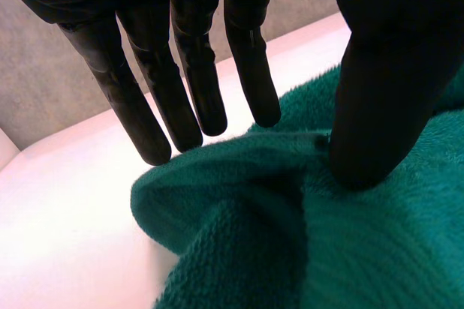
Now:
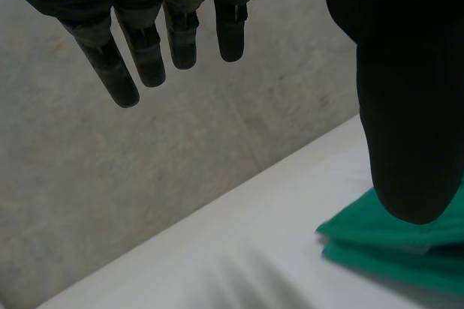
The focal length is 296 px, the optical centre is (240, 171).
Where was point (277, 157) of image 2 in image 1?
[281, 29]
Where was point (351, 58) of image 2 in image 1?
out of view
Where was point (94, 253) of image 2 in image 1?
[89, 100]
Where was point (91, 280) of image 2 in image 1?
[86, 124]
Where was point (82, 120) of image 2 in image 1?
out of view
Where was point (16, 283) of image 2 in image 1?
[17, 115]
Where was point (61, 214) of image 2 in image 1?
[55, 54]
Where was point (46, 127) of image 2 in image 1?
out of view
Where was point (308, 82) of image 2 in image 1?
out of view
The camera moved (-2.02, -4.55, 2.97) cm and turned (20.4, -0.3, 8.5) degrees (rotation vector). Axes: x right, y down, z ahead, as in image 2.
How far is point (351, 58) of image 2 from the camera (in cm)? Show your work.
Same point in image 1: out of view, so can't triangulate
Depth ≈ 72.6 cm
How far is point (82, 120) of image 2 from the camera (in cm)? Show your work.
Same point in image 1: out of view, so can't triangulate
Depth ≈ 56.1 cm
